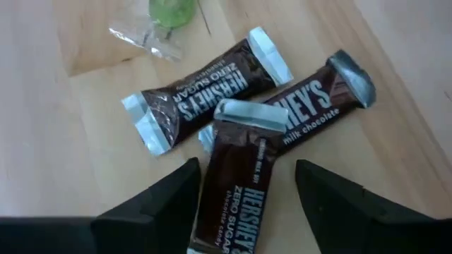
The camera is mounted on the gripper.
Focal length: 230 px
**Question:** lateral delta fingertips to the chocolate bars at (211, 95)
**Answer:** 1.8cm left

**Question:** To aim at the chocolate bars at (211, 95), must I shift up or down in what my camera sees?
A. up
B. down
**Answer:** A

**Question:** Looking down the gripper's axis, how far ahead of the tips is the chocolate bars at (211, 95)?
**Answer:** 0.9cm

